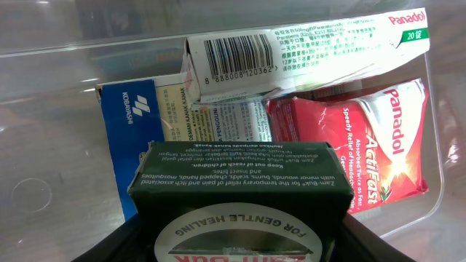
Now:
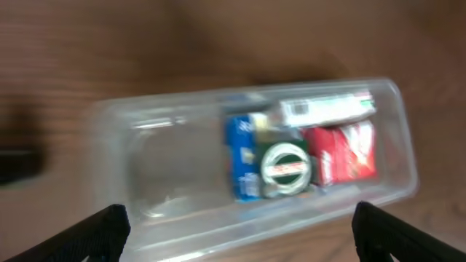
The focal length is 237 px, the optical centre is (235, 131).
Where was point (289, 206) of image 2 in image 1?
hidden
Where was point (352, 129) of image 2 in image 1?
[383, 101]
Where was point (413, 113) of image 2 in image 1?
out of view
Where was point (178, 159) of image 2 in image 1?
[19, 179]
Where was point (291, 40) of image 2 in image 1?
out of view
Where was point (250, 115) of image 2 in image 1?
[153, 79]
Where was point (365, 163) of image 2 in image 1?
[405, 171]
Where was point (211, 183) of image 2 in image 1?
[98, 216]
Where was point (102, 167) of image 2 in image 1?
out of view
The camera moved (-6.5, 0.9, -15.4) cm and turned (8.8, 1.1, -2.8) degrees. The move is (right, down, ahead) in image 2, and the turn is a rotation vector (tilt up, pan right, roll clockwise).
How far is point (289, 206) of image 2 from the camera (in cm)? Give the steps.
In image 1: hidden, so can't triangulate
Depth ≈ 31.8 cm
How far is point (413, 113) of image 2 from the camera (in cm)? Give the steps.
In image 1: out of view, so can't triangulate
Depth ≈ 40.9 cm
